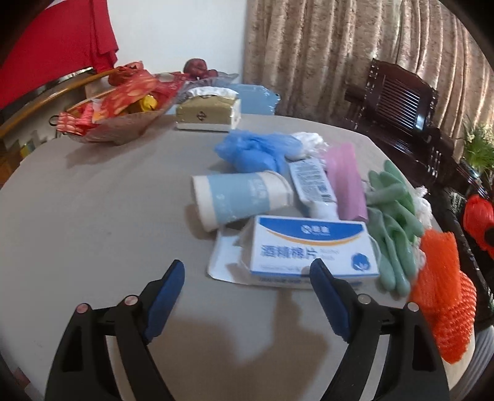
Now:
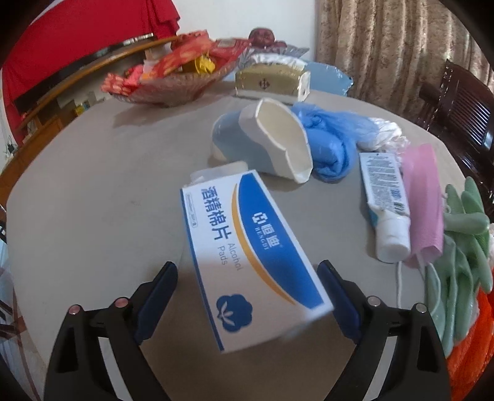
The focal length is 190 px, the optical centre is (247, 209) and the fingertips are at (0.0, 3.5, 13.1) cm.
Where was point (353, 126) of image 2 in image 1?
[280, 144]
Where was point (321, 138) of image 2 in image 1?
[256, 157]
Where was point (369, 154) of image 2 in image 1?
[296, 162]
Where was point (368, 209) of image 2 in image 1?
[301, 203]
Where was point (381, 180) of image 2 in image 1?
[309, 181]
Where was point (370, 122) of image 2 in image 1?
[294, 138]
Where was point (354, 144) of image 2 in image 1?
[283, 158]
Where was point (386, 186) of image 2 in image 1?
[313, 184]
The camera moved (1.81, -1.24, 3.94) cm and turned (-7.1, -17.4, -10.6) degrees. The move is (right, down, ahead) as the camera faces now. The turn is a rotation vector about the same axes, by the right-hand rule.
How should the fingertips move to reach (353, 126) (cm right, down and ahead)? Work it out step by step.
In image 1: (280, 144)
Lens distortion: too large to triangulate
Depth by eye ≈ 14.8 cm
Right of the camera ≈ 10.2 cm
Down from the camera ≈ -8.0 cm
Offset = (right, down, depth) − fingertips = (10.2, -8.0, 14.8) − (0.0, 3.5, 13.1) = (10.2, -11.5, 1.7) cm
Would closing now pinch that exact spot? no
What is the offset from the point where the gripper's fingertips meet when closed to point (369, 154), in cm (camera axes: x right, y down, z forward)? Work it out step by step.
In image 1: (296, 162)
Lens distortion: too large to triangulate
Depth by eye ≈ 17.9 cm
Right of the camera ≈ 14.0 cm
Down from the camera ≈ -6.4 cm
Offset = (right, down, depth) − fingertips = (14.0, -6.4, 17.9) − (0.0, 3.5, 13.1) = (14.0, -9.9, 4.8) cm
Would closing now pinch that exact spot? no
